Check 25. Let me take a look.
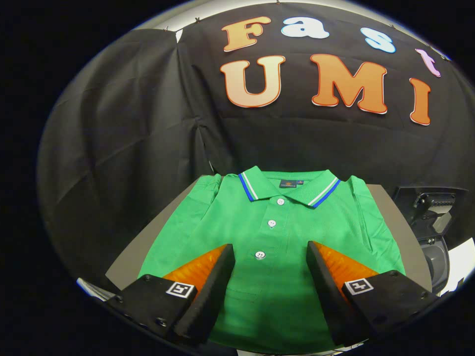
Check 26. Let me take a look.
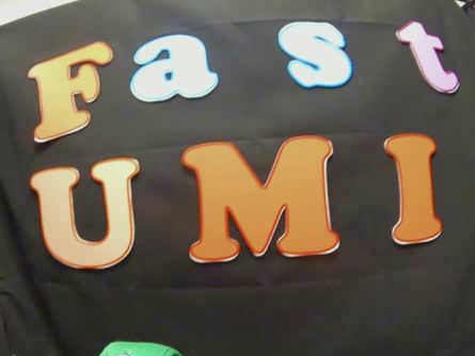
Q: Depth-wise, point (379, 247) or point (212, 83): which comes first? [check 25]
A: Point (379, 247)
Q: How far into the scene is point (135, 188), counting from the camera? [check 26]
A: Roughly 90.1 cm
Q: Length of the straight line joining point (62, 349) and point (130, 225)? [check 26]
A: Roughly 55.7 cm
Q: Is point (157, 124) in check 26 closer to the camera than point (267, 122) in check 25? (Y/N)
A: N
